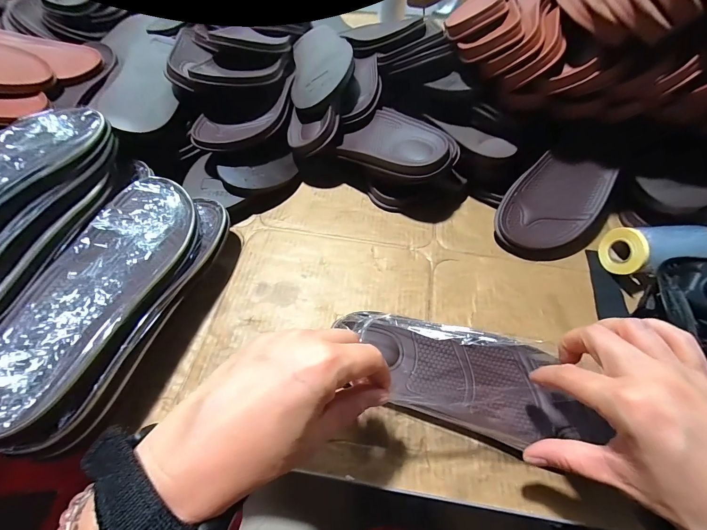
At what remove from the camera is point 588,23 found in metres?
0.317

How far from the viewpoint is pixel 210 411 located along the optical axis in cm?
15.4

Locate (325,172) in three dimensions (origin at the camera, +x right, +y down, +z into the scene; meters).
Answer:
(-0.041, -0.135, 0.456)

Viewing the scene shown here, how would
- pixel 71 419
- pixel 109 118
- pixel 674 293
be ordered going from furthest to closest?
pixel 109 118 → pixel 674 293 → pixel 71 419

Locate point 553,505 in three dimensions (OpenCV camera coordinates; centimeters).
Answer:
(16.7, 20.1, 26.1)

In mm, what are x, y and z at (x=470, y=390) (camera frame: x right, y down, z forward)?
(112, 119, 298)

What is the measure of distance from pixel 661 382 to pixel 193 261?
1.262 ft

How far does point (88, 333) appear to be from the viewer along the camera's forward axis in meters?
0.252

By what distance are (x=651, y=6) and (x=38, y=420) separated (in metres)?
0.603

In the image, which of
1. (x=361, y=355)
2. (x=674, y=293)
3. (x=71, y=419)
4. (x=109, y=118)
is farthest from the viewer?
(x=109, y=118)

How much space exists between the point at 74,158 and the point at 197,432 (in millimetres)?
337

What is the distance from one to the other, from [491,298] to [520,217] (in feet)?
0.385

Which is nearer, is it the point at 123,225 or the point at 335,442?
the point at 335,442

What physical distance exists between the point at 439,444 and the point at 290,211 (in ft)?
1.067

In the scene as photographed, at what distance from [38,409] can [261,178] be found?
30.8cm

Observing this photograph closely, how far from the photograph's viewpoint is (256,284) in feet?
1.213

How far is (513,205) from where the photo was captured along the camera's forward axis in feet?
1.311

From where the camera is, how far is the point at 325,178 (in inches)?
18.15

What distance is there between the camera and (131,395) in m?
0.284

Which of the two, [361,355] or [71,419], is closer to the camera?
[361,355]

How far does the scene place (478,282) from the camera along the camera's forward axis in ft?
1.230

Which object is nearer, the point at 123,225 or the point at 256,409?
the point at 256,409

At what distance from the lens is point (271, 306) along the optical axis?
13.97 inches
